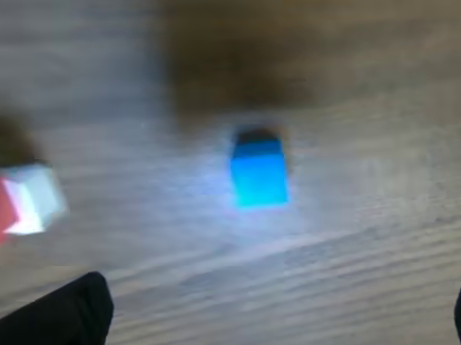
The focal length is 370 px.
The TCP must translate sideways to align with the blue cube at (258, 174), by 1.3 centimetres left.
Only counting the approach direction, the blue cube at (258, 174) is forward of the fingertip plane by 7.9 centimetres.
